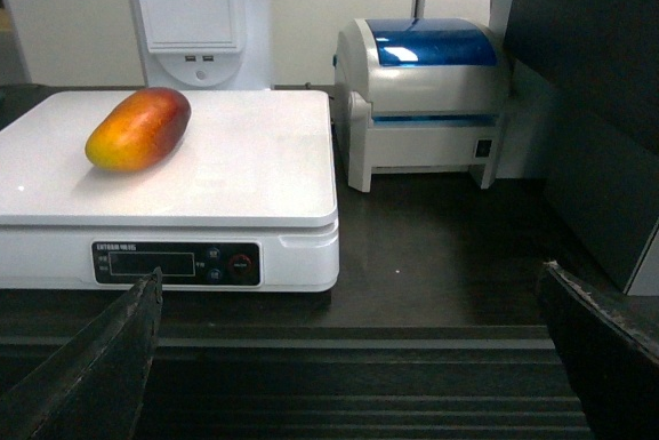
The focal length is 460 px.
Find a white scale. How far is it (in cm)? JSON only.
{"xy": [203, 223], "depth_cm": 34.9}
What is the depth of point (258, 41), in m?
0.629
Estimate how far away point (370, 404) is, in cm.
41.3
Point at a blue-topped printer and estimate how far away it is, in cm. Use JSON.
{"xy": [422, 84], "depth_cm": 47.6}
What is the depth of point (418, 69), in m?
0.475
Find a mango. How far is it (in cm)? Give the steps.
Position in the image: (142, 129)
Opposite edges: (116, 107), (164, 156)
Apparent span = sqrt((164 - 116)^2 + (156 - 107)^2) = 69 px
Actual span: about 5.8 cm
Distance from the camera = focal length * actual span / apparent span = 460 * 5.8 / 69 = 38.7 cm
